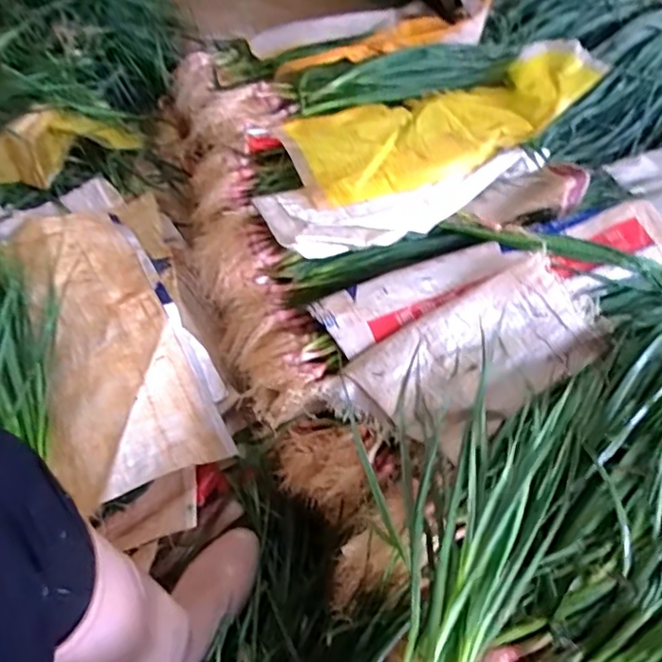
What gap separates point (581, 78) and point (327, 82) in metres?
0.44

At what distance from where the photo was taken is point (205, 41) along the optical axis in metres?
1.62

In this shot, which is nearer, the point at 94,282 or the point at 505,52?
the point at 94,282

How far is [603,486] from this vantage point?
0.57m

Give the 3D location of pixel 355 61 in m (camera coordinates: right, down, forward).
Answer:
(0.046, -0.509, 1.086)

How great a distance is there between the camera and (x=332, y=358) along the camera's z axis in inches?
29.81

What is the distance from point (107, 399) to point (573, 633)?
0.63m

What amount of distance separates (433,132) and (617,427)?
1.857 feet

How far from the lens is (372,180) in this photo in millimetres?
899

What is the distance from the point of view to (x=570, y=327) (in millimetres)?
765

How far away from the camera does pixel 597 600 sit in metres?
0.52

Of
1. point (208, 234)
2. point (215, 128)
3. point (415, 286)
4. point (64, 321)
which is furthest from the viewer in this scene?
point (215, 128)

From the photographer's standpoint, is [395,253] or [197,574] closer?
[197,574]

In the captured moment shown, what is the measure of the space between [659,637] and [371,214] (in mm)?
592

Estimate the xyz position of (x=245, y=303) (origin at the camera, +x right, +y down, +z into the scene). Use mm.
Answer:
(-136, -44, 913)

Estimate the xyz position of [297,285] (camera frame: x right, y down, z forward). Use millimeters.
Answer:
(-53, -71, 908)

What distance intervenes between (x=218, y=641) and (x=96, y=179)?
93.4cm

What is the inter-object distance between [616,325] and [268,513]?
535mm

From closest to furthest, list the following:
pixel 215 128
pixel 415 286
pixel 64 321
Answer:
pixel 415 286 → pixel 64 321 → pixel 215 128

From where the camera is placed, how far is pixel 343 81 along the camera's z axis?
107.8cm

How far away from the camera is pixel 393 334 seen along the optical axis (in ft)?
2.44

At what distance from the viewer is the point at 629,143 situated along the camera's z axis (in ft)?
3.89
